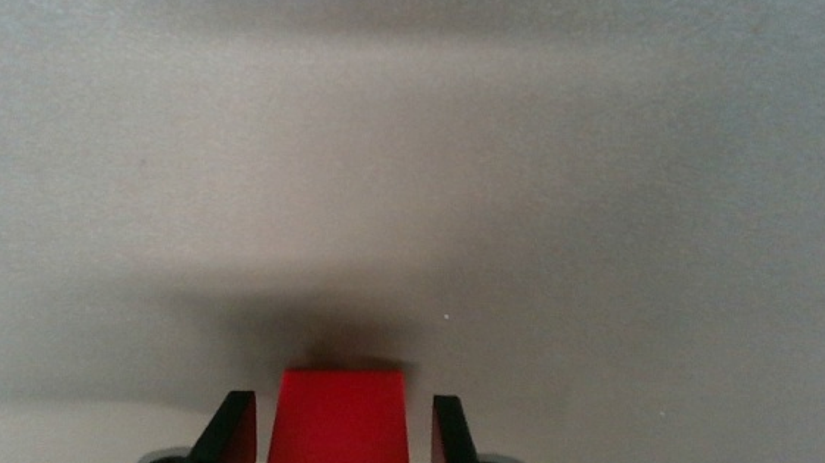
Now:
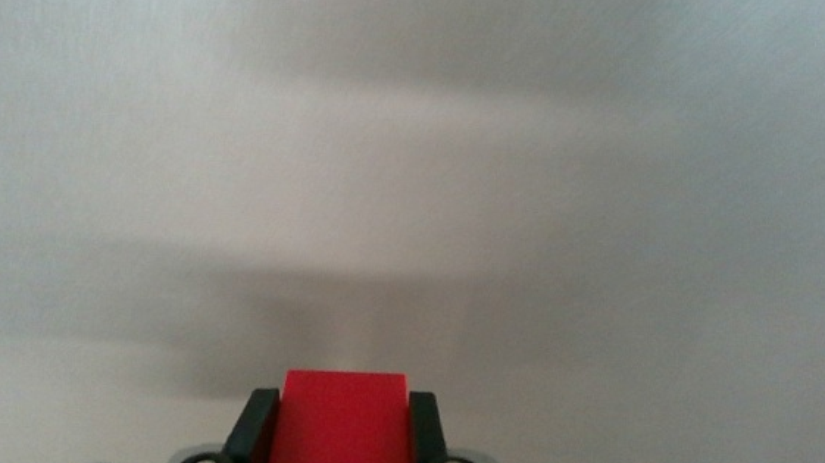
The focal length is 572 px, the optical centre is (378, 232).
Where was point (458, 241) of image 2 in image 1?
[546, 66]
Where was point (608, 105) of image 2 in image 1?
out of view
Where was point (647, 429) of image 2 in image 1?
[819, 335]
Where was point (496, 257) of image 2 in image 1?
[606, 88]
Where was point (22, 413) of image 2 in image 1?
out of view
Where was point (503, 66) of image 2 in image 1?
out of view
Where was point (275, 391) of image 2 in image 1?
moved
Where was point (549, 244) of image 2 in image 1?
[690, 59]
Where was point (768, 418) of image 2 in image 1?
out of view
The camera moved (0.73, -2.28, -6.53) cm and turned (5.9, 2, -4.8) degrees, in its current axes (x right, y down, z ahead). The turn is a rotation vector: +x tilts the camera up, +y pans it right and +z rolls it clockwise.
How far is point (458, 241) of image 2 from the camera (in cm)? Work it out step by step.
Match in image 1: (546, 66)
Lens distortion: small
With the camera's turn undone = (546, 66) rotated by (-5.9, -2, 4.8) degrees = (531, 143)
Disparity in y = 143 - 241 = -98 px
Pixels from centre = 143 - 232 = -89 px
Depth = (focal length · move down - pixels from centre · move ahead) / disparity = (572 · (-2.28) - (-89) · (-6.53)) / (-98) = (-1304.16 - 581.17) / (-98) = -1885.33 / (-98) = 19.2 cm
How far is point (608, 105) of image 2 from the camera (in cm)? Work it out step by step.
Match in image 1: out of view, so can't triangulate
Depth by eye ≈ 17.3 cm
